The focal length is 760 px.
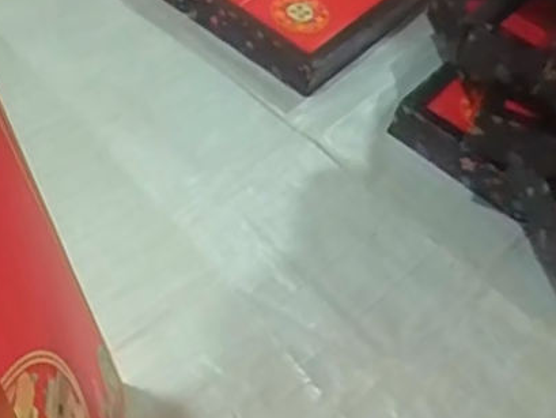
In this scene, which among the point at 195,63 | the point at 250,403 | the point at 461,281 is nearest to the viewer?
the point at 250,403

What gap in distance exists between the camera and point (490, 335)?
2.679ft

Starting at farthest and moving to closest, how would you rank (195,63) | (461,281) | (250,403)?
(195,63)
(461,281)
(250,403)

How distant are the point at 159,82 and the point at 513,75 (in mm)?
407

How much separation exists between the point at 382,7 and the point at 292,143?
241mm

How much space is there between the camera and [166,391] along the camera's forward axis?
0.727 meters

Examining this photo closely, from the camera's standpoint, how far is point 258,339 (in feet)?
2.531

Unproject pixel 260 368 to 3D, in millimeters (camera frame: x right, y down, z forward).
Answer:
(-18, 155, 755)

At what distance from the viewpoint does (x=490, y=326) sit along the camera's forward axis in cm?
82.1

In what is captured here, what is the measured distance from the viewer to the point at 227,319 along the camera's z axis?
78.2 cm

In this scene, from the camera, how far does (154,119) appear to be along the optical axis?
35.77 inches

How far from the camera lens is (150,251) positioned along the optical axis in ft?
2.694

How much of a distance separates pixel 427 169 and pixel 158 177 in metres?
0.322

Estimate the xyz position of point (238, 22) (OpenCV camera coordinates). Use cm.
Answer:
(-5.1, -24.1, 97.5)

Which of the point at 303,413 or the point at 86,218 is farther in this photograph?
the point at 86,218

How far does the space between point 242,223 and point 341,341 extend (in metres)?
0.164

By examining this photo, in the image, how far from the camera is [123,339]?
2.471 ft

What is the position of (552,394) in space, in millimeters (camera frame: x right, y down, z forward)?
(269, 182, 803)

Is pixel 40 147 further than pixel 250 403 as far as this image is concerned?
Yes

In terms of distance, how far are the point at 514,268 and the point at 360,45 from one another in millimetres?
347

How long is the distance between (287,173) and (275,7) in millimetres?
245

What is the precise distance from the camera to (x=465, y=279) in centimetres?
84.3
